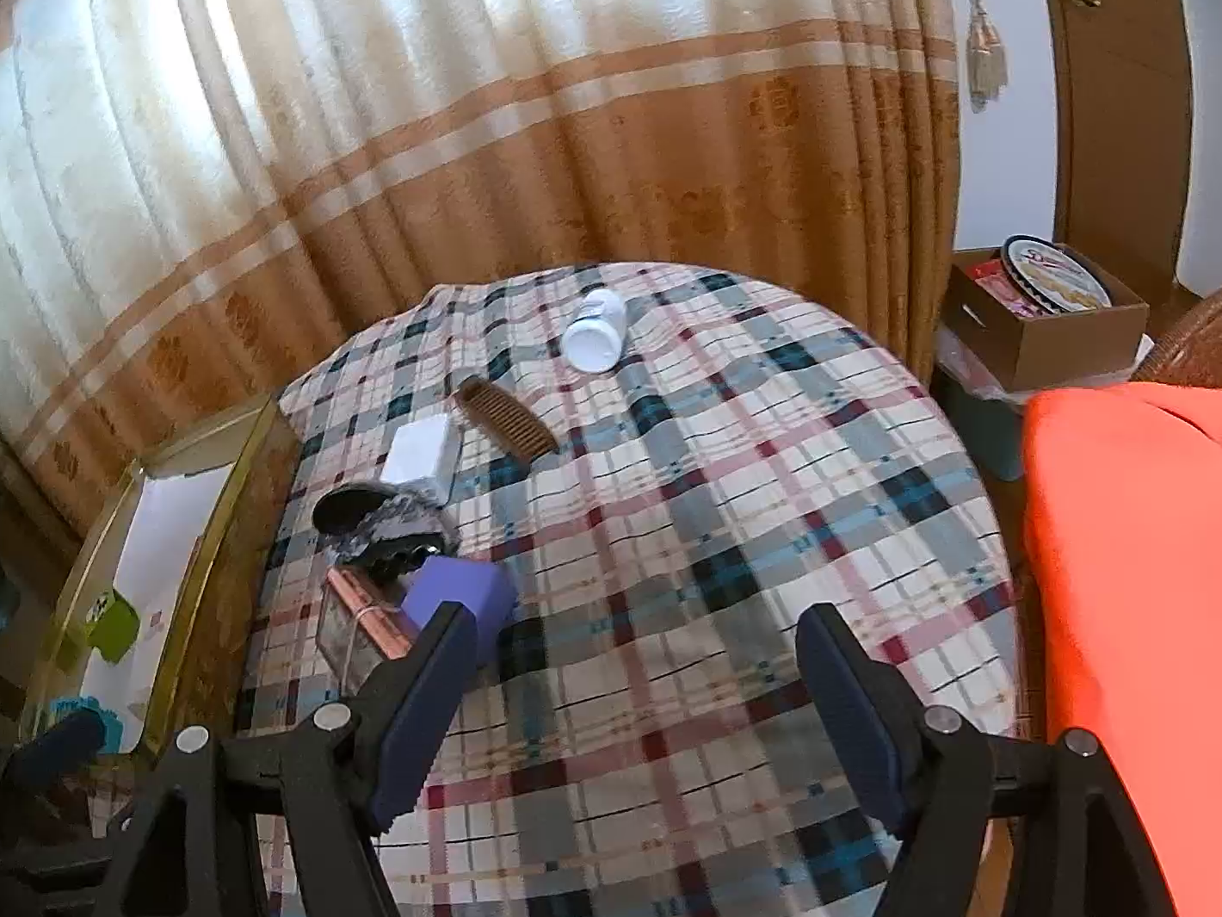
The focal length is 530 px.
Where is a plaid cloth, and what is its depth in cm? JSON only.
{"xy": [639, 810], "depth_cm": 13.3}
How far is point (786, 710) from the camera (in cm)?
14.3
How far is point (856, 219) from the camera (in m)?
0.63
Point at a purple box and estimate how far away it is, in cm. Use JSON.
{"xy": [478, 585], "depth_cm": 19.4}
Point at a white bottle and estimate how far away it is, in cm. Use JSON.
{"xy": [592, 343], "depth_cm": 29.8}
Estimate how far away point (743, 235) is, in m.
0.69
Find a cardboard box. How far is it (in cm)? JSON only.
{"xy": [1060, 348], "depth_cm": 63.4}
